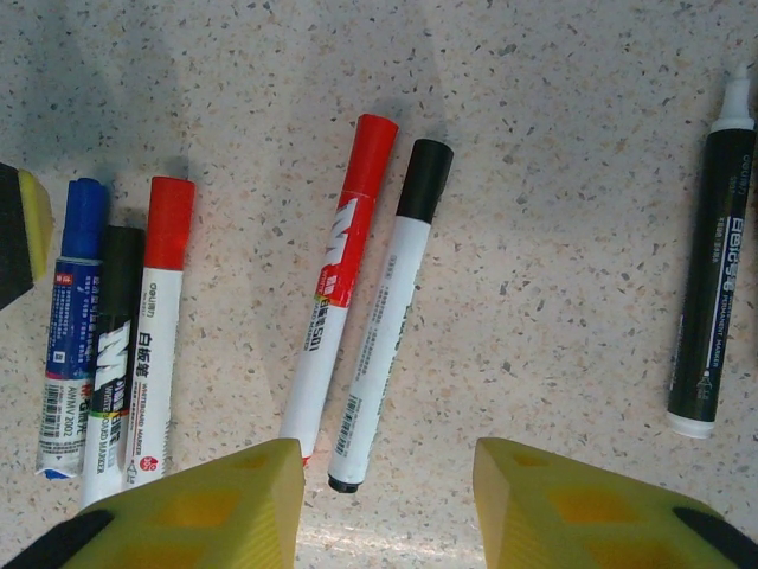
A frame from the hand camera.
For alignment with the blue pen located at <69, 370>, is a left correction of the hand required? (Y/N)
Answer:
Y
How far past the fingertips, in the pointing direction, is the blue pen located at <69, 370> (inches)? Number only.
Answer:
3.6
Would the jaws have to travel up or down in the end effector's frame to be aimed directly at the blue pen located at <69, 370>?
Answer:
down
